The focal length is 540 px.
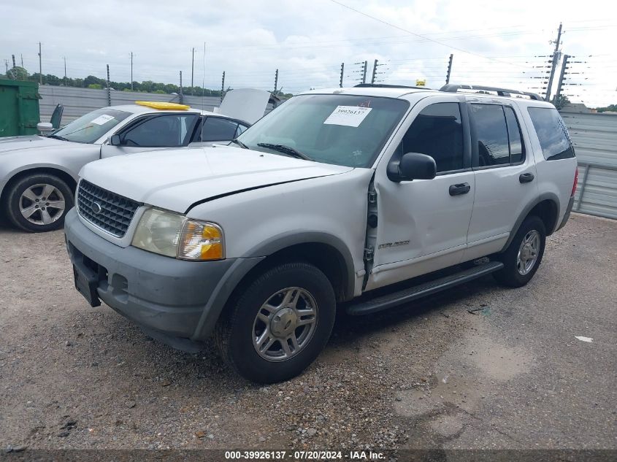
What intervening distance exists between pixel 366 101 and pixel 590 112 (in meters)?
10.8

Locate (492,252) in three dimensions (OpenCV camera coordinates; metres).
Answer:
(1.72, 0.20, 5.01)

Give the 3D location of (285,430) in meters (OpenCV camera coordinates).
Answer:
(-0.13, 1.11, 2.96)

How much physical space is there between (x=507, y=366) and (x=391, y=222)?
1375 millimetres

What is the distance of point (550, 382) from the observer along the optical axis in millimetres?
3721

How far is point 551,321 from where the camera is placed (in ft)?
16.0

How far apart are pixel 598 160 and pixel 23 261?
11612mm

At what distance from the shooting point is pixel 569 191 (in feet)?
19.1

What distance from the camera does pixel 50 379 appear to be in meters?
3.32

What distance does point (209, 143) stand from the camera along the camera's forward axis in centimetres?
517

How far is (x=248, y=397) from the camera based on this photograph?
10.7 ft

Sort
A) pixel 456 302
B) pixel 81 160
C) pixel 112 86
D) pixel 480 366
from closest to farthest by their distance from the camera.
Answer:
1. pixel 480 366
2. pixel 456 302
3. pixel 81 160
4. pixel 112 86

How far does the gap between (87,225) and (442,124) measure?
2.73 metres

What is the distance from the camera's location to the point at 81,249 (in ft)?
11.0

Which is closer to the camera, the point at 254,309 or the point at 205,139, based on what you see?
the point at 254,309

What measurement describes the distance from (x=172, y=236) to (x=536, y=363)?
2.83 metres

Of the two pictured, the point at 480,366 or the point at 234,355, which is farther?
the point at 480,366

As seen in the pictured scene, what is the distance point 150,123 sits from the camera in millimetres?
7180

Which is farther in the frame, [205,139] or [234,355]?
[205,139]

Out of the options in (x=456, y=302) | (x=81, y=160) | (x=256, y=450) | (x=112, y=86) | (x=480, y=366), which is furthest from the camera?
(x=112, y=86)

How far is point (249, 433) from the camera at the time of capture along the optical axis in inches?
115

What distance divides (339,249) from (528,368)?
5.67 ft

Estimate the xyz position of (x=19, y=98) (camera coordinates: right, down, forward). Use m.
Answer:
(-5.20, -2.38, 9.63)
